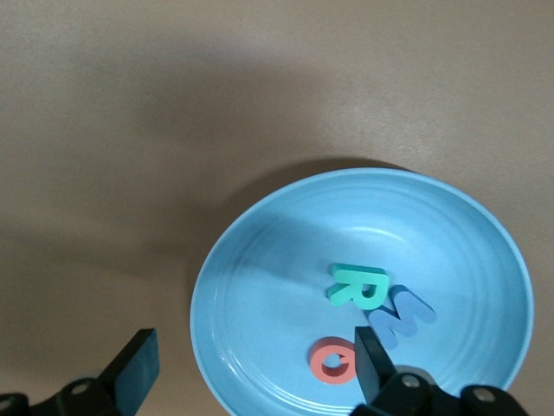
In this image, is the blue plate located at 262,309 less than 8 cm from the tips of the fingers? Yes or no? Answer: yes
